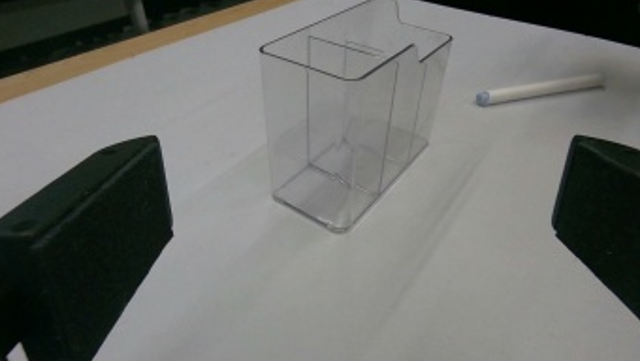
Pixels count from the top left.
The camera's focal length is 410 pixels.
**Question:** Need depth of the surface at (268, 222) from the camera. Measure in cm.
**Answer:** Roughly 26.1 cm.

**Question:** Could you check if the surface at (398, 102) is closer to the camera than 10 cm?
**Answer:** No.

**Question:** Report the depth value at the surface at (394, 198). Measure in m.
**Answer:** Roughly 0.278 m.

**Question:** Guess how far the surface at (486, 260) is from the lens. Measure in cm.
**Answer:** Roughly 23.4 cm.

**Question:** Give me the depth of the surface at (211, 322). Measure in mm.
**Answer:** Roughly 206 mm.

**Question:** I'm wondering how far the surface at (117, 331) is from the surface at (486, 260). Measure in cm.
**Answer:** Roughly 19.9 cm.

